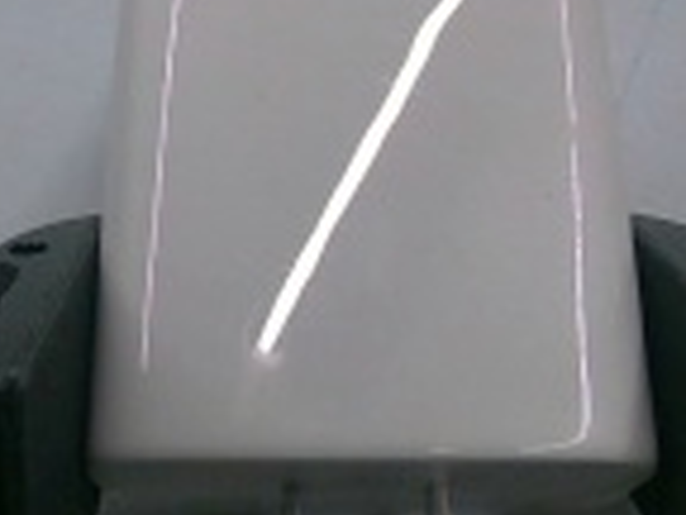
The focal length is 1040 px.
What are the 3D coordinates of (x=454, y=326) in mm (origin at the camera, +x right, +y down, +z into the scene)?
(9, 6, 85)

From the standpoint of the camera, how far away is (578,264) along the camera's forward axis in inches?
3.45

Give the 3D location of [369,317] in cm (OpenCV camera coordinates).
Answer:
(0.2, 0.5, 8.5)

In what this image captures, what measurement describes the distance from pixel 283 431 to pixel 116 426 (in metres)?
0.01

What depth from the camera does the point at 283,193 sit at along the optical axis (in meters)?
0.09

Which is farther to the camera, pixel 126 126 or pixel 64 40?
pixel 64 40

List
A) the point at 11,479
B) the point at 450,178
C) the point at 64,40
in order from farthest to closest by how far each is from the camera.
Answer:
the point at 64,40, the point at 450,178, the point at 11,479

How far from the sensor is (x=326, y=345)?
0.08 meters

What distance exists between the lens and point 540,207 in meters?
0.09

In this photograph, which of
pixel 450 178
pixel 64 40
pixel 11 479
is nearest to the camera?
pixel 11 479

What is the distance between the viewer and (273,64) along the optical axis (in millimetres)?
94

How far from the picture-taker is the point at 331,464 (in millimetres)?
82

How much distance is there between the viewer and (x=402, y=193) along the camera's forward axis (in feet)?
0.29

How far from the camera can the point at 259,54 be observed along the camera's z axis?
94mm

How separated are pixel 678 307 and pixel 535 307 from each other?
0.037ft

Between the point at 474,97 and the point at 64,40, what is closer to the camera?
the point at 474,97

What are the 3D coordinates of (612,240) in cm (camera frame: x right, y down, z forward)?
(2.3, -0.1, 8.9)

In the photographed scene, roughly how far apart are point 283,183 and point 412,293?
0.01m

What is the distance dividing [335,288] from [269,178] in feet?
0.04

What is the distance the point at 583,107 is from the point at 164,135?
0.122 ft

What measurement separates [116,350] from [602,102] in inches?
1.88

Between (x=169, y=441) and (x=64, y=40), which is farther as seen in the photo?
(x=64, y=40)

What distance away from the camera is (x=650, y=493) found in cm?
9.4
